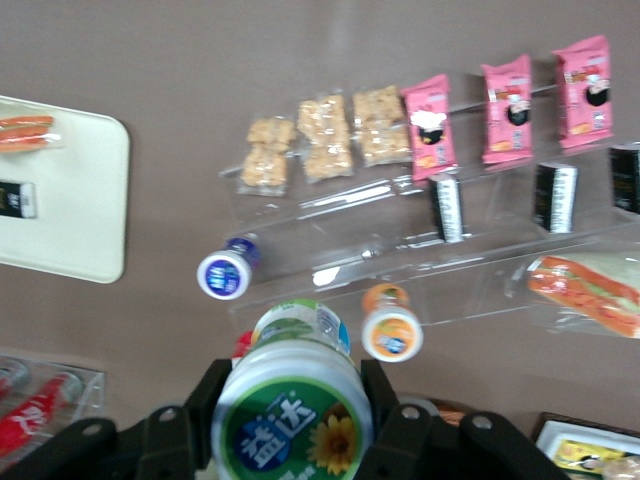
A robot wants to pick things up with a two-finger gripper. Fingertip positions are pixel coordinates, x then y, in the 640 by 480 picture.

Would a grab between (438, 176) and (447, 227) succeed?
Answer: No

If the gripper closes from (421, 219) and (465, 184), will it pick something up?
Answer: Yes

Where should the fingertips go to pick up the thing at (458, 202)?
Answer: [[421, 210], [465, 201]]

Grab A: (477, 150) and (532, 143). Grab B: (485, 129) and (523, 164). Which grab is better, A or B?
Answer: A

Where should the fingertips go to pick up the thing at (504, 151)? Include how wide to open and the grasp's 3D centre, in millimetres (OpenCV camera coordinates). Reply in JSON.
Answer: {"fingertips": [[466, 111], [535, 116]], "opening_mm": 89, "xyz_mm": [230, -165, 499]}

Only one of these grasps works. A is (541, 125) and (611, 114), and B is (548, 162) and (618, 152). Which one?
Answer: A

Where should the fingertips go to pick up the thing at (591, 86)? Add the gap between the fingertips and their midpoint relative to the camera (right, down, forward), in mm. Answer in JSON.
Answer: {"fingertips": [[538, 102], [611, 97]], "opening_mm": 90, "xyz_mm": [323, -182, 492]}

